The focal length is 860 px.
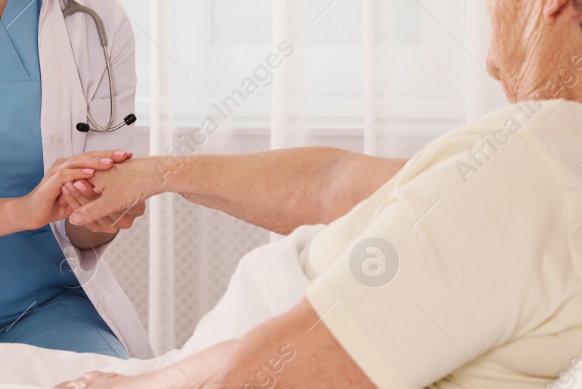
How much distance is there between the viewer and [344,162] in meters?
1.42

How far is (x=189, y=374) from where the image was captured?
910 mm

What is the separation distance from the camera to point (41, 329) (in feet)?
5.03

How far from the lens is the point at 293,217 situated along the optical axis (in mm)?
1399

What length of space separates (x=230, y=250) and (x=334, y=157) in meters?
1.25

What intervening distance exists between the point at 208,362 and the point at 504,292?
0.30m

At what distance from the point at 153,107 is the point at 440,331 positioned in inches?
71.8

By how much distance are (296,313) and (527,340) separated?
0.21 metres

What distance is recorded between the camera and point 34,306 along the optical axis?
1608mm

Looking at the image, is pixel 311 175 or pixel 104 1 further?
pixel 104 1

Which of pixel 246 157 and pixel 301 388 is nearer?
pixel 301 388

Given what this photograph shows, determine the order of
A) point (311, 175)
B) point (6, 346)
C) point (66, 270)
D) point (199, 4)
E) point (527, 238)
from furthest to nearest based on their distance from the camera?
1. point (199, 4)
2. point (66, 270)
3. point (311, 175)
4. point (6, 346)
5. point (527, 238)

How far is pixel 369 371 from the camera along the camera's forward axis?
2.63ft

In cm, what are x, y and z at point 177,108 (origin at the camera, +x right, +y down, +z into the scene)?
(-35, -26, 261)

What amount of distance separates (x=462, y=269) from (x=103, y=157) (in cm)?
83

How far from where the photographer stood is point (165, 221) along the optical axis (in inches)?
101

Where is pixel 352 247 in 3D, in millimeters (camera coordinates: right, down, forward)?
(58, 50, 839)

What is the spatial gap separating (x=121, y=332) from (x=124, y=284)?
1045 mm

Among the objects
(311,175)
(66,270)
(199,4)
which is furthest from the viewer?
(199,4)

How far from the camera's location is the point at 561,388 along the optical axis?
677mm

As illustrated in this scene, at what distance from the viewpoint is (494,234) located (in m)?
0.79

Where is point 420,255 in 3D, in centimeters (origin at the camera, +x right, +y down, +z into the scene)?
(11, 5, 79)

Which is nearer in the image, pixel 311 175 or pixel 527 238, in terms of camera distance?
pixel 527 238
